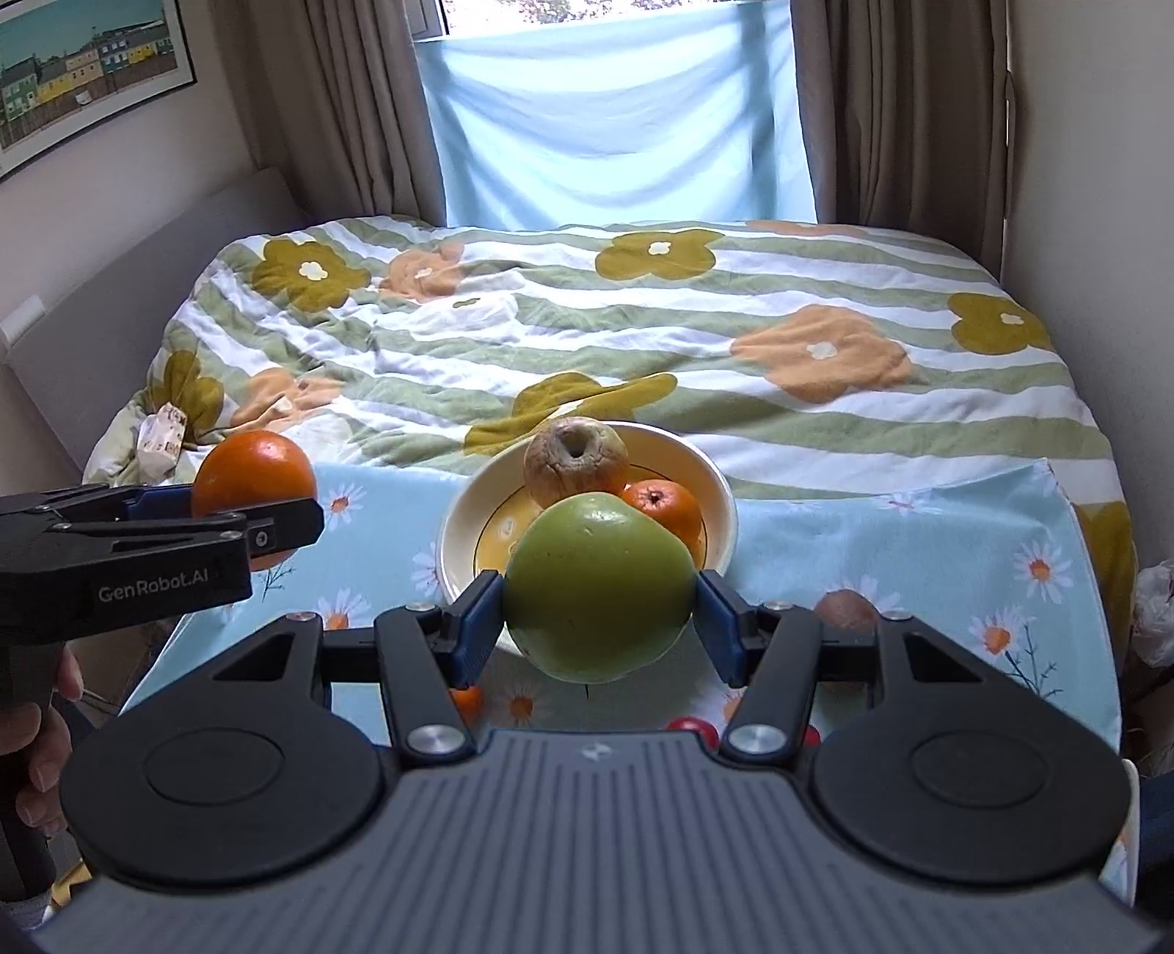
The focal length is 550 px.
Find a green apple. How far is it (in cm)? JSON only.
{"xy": [601, 584], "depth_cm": 12.1}
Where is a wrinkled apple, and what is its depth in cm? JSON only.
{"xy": [577, 455], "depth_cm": 36.8}
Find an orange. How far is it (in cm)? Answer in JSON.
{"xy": [250, 468], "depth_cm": 18.0}
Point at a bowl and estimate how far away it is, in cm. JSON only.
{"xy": [495, 501], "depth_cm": 40.7}
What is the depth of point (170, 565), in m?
0.104
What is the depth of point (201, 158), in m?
1.161
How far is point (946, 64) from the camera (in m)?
0.852
